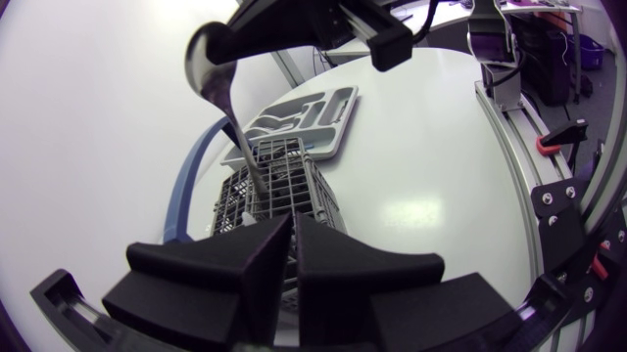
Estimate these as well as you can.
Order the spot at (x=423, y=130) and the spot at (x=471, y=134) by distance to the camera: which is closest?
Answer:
spot at (x=471, y=134)
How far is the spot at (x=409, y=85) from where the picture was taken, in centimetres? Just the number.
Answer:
51.2
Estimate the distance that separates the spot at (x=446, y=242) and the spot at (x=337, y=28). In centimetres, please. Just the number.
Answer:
25.1
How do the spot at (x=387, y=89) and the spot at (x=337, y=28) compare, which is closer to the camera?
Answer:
spot at (x=337, y=28)
